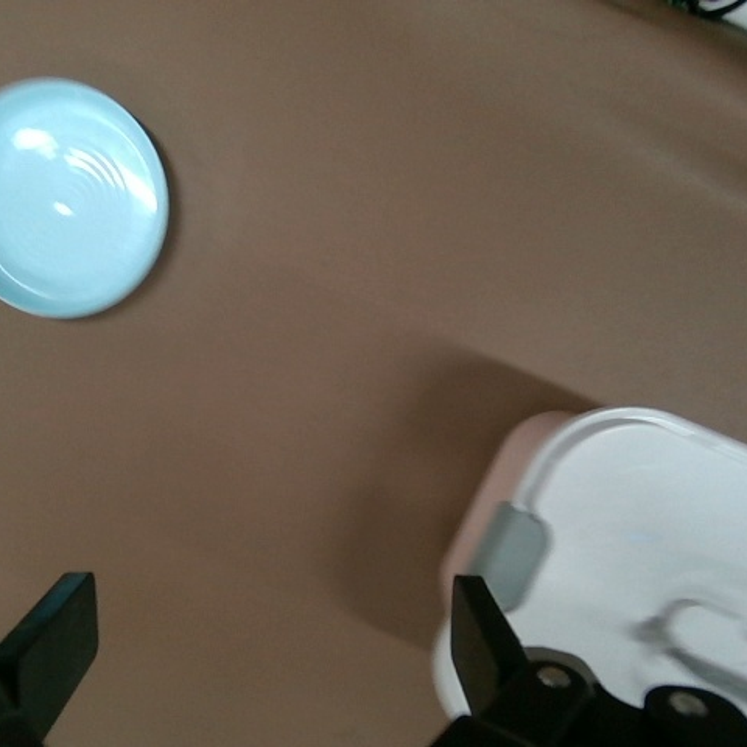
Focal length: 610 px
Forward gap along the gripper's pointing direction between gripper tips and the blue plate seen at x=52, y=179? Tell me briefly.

Approx. 13.7 inches.

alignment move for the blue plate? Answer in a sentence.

8.0 inches left and 7.8 inches up should do it.

